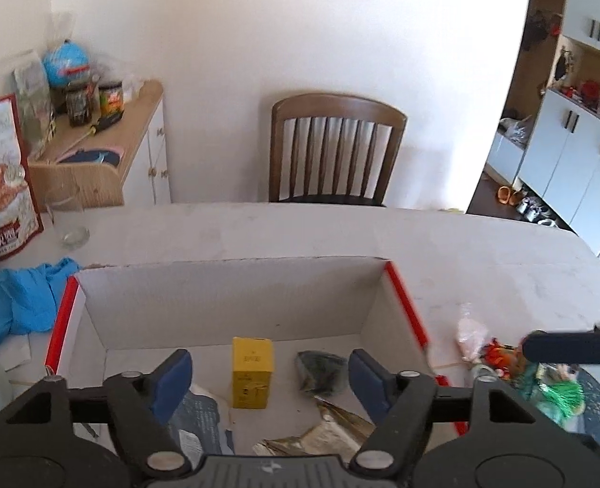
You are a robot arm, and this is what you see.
Report the depth value at the surface at (61, 36). Use a full sentence.
The surface at (61, 36) is at a depth of 730 mm.
What's the depth to the surface at (17, 203)? Use a full sentence.
The photo places the surface at (17, 203) at a depth of 374 mm.
Let me know the depth of the surface at (274, 274). Use a full sentence.
The estimated depth of the surface at (274, 274) from the camera is 300 mm.
